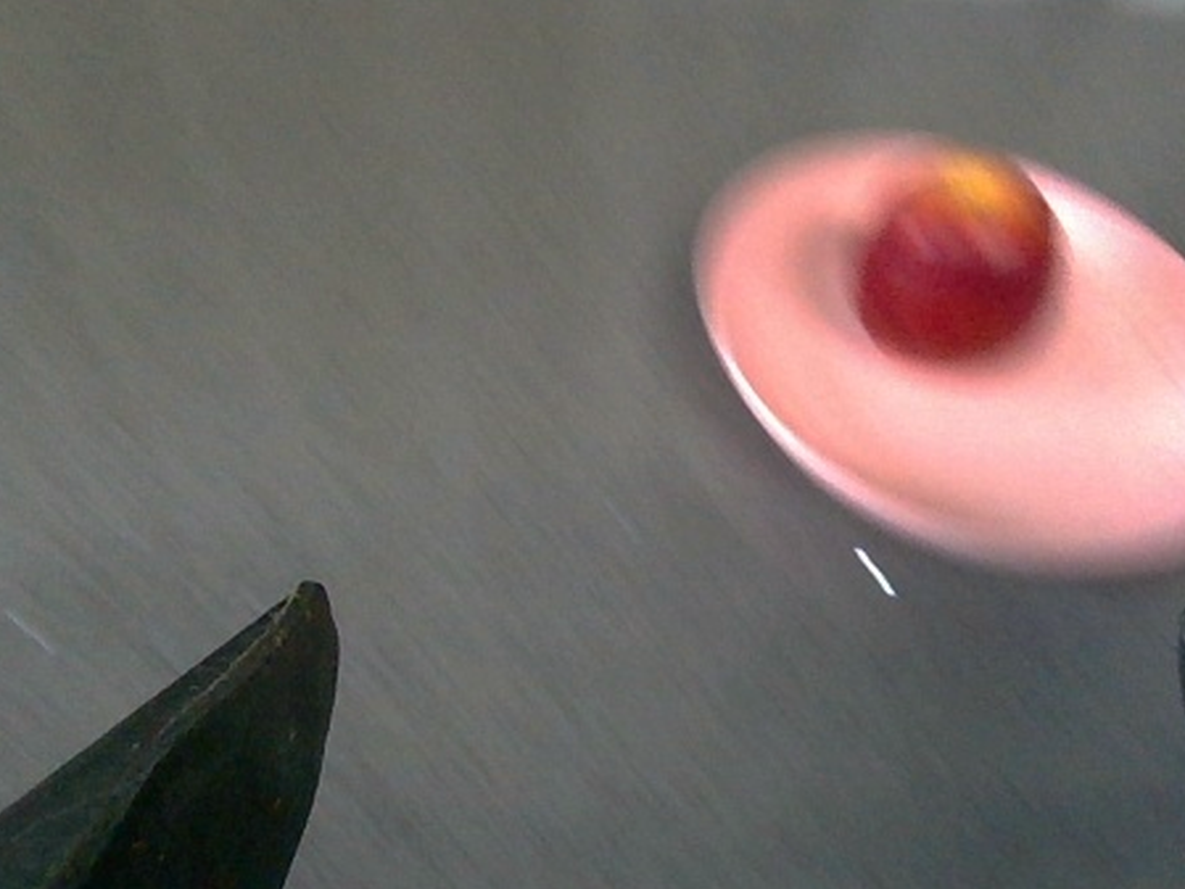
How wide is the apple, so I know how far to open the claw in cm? Maybe 6.9 centimeters.
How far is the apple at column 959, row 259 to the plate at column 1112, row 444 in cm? I'd say 9.7 centimeters.
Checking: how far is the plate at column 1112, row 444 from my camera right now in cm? The plate at column 1112, row 444 sits about 40.0 centimeters away.
